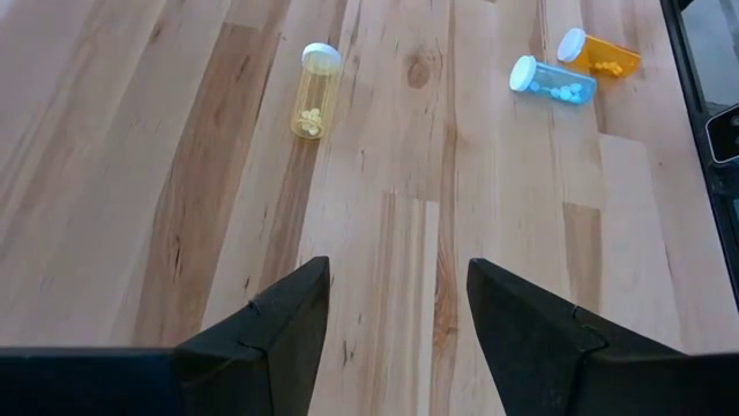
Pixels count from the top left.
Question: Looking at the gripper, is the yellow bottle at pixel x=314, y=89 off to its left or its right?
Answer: In this image, the yellow bottle at pixel x=314, y=89 sits on the gripper's left.

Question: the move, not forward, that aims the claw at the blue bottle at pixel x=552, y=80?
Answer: The horizontal and vertical correction to target the blue bottle at pixel x=552, y=80 is 0.13 metres to the right and 0.05 metres up.

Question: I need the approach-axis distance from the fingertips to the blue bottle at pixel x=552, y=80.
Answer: In the gripper's forward direction, the gap from the tips to the blue bottle at pixel x=552, y=80 measures 0.21 metres.

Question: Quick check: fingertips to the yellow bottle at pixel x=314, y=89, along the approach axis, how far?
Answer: The along-axis distance from the fingertips to the yellow bottle at pixel x=314, y=89 works out to 0.19 metres.

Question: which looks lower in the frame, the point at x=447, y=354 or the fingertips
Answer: The point at x=447, y=354 is lower in the frame.

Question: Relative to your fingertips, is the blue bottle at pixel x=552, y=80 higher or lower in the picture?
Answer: The blue bottle at pixel x=552, y=80 is higher in the picture.

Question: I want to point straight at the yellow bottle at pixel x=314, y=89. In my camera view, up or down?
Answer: To point straight at the yellow bottle at pixel x=314, y=89, the robot's hand shifts in its camera picture up.

